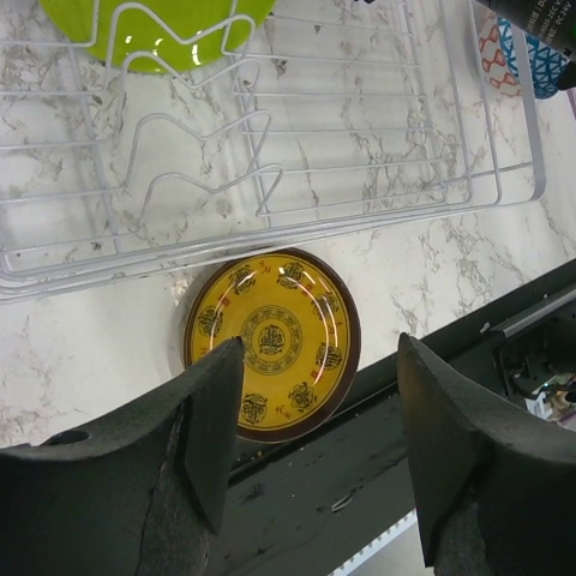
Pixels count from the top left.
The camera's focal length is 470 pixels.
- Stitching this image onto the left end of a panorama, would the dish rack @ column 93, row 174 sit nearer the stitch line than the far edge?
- No.
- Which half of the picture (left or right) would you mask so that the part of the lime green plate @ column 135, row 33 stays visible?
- Right.
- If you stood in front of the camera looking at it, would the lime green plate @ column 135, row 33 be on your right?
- Yes.
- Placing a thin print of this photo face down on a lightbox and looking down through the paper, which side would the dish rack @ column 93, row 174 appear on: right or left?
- Right.
